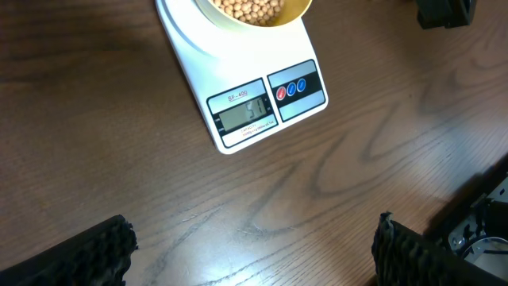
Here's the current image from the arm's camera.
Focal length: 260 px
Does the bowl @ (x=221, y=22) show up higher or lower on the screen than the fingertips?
higher
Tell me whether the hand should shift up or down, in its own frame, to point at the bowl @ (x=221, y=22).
up
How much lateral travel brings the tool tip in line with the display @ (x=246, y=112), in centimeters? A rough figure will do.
left 1 cm
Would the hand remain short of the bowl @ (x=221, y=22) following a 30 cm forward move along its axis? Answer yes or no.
no
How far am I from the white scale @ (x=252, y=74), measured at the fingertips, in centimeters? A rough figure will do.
around 21 cm
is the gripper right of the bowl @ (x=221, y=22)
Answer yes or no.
yes
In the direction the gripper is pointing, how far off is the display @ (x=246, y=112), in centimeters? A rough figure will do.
around 19 cm
